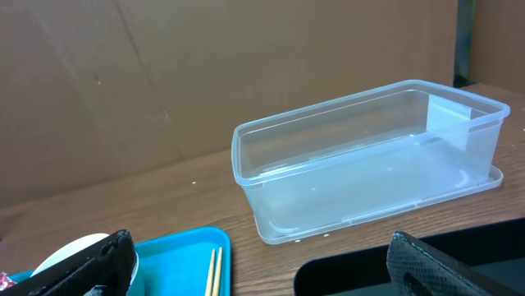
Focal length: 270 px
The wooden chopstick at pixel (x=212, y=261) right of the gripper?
No.
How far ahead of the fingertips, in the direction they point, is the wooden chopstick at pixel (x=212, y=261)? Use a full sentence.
The axial distance from the jaws to the wooden chopstick at pixel (x=212, y=261) is 17.1 cm.
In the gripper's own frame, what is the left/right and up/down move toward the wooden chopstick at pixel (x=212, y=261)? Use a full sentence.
The in-plane displacement from the gripper axis to the wooden chopstick at pixel (x=212, y=261) amounts to 6.1 cm to the left and 19.8 cm down.
